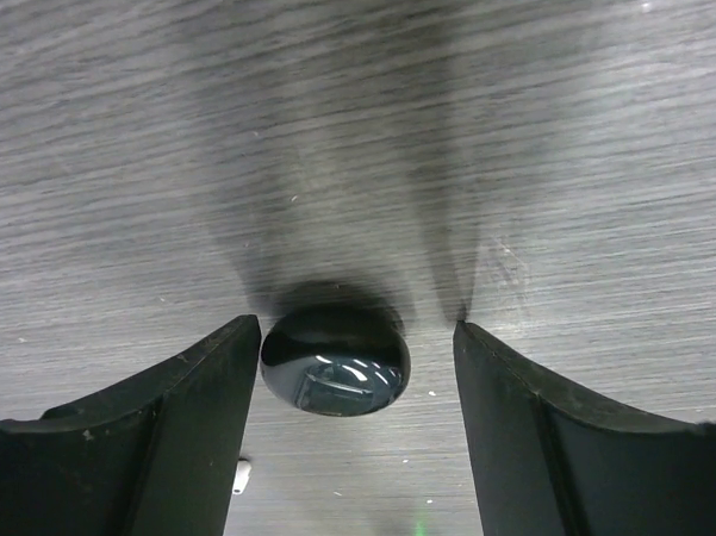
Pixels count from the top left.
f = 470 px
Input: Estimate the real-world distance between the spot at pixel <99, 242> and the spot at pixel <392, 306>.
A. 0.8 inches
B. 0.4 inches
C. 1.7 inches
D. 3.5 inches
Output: D
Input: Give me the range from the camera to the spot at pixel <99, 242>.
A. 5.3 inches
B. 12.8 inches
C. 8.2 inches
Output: A
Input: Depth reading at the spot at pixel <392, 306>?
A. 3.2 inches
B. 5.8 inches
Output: B
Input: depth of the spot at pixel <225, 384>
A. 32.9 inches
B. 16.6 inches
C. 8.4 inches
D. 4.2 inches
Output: D
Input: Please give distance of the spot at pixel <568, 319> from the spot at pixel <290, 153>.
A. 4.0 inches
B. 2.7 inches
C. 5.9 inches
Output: A
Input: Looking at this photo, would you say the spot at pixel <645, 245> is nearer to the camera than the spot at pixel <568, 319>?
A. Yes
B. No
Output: A
